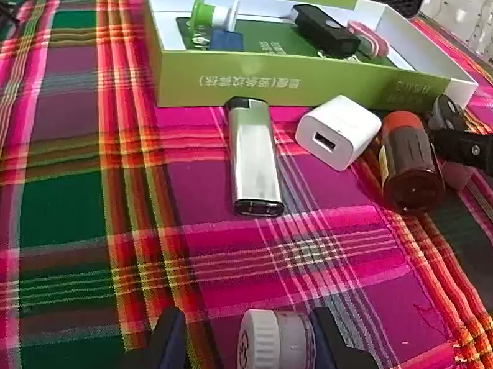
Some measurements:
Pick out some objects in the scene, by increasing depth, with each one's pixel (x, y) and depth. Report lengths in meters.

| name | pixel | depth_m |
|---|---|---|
| silver lighter | [257, 192] | 0.162 |
| brown glass bottle | [412, 182] | 0.166 |
| white USB charger | [338, 131] | 0.183 |

